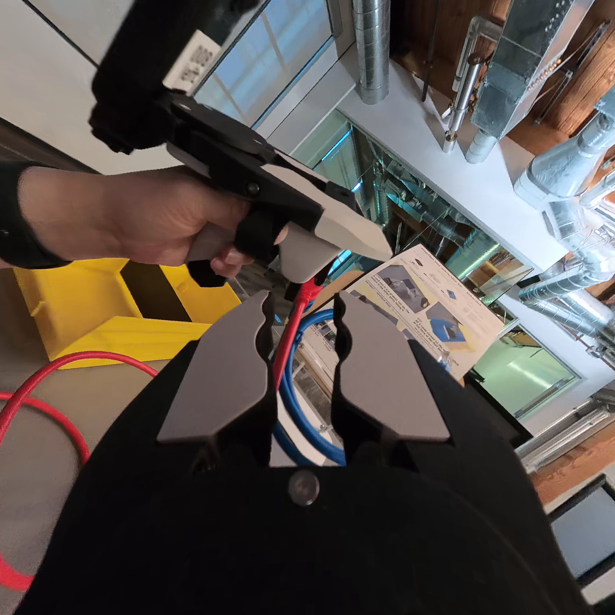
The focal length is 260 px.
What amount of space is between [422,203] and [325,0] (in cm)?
274.7

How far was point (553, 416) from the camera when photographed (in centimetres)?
329.5

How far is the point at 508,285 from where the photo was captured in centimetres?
258.6

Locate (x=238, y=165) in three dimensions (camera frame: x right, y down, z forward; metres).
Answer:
(-0.033, -0.068, 0.123)

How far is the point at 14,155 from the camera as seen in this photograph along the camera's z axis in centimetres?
173.4

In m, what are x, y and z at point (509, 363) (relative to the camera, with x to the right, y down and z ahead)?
(3.301, 0.920, 4.224)

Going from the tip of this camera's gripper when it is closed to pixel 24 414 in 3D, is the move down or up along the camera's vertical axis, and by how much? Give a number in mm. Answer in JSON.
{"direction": "down", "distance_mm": 103}

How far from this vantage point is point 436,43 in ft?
9.156

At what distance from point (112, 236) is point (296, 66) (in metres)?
3.821

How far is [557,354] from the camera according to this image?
3316mm

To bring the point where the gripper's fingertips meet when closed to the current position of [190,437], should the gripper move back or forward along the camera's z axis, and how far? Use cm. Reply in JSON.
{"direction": "back", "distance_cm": 8.2}

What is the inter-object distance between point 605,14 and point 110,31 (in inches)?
125.66

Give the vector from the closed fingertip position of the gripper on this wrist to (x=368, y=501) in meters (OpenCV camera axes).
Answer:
(0.013, 0.043, -0.097)

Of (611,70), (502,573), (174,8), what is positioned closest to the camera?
(502,573)

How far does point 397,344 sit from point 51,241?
206 mm

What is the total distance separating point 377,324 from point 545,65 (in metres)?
2.615

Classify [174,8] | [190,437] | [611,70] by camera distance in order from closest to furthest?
[190,437]
[174,8]
[611,70]

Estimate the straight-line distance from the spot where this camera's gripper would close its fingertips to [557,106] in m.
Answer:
3.618

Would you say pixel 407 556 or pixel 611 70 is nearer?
pixel 407 556

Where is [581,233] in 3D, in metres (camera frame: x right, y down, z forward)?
(2.262, -0.609, 2.129)

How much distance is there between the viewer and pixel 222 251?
7.50 inches

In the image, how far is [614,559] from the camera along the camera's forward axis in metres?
0.688

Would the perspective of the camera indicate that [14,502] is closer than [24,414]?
Yes

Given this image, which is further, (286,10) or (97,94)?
(286,10)

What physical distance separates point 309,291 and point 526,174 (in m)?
3.088

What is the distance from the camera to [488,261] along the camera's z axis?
4.164 metres

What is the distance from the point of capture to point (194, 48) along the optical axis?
0.417 ft
